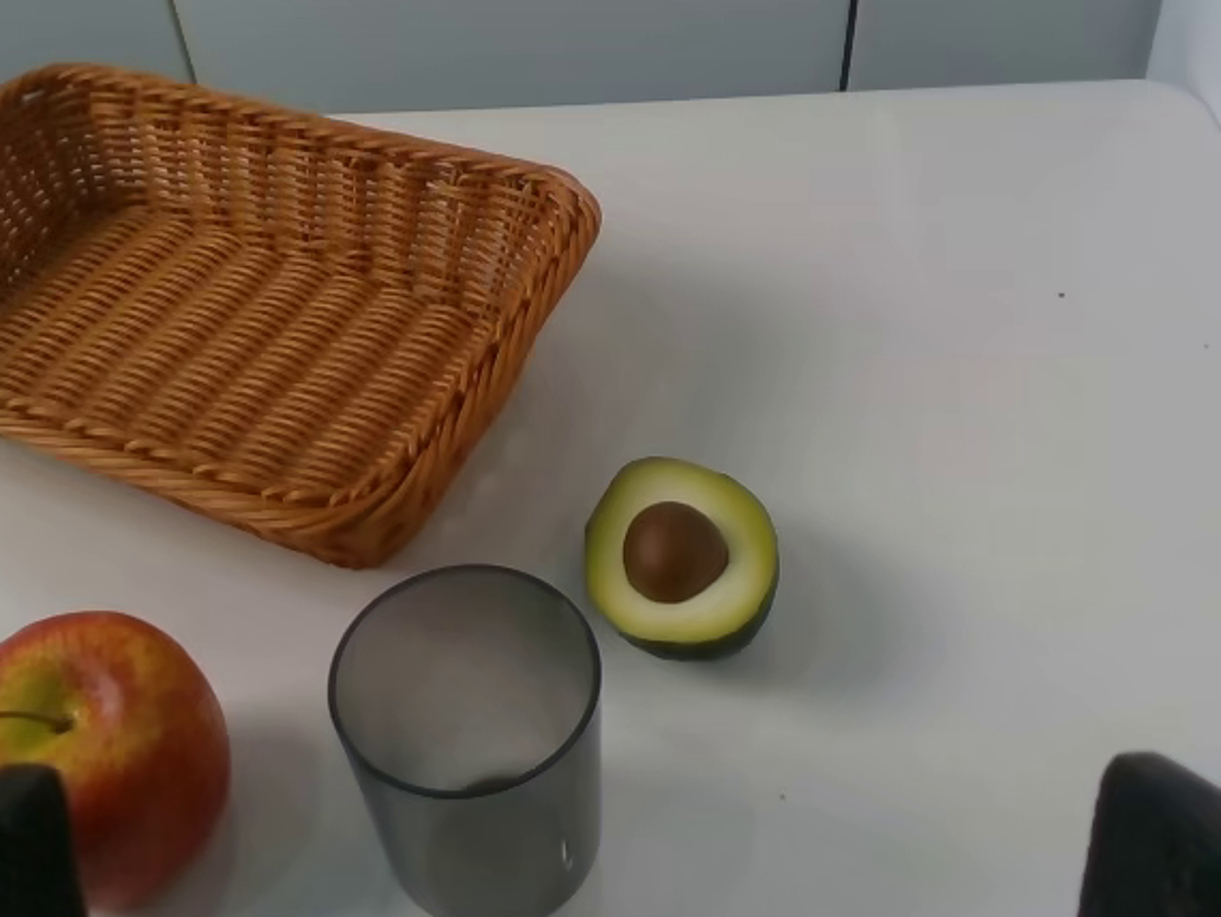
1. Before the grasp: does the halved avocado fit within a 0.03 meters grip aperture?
no
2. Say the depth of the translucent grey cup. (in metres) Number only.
0.402
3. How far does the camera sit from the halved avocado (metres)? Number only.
0.415
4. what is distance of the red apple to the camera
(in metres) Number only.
0.356
